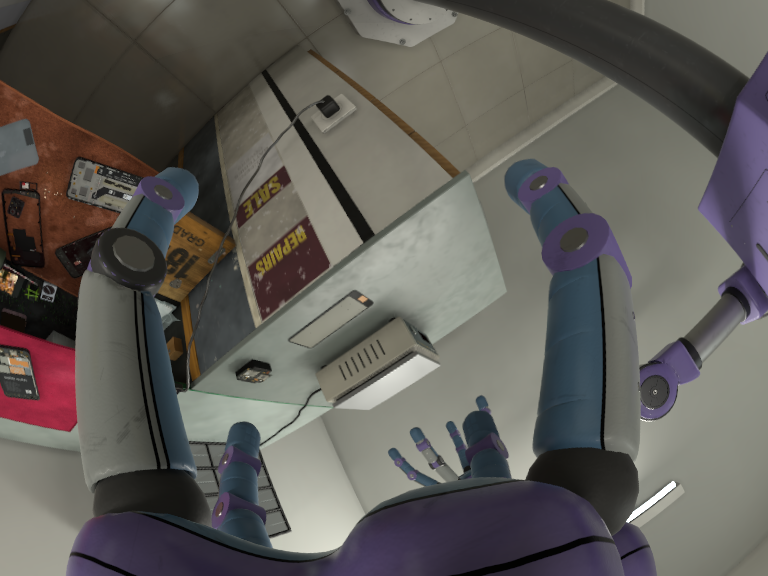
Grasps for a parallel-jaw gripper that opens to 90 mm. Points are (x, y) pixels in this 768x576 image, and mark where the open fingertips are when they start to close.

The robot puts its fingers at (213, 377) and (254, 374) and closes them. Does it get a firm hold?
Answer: No

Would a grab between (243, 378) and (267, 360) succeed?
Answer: Yes

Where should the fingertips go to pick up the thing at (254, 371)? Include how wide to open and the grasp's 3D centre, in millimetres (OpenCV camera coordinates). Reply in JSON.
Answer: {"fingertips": [[233, 376], [259, 358]], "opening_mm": 69, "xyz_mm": [-243, 141, 551]}

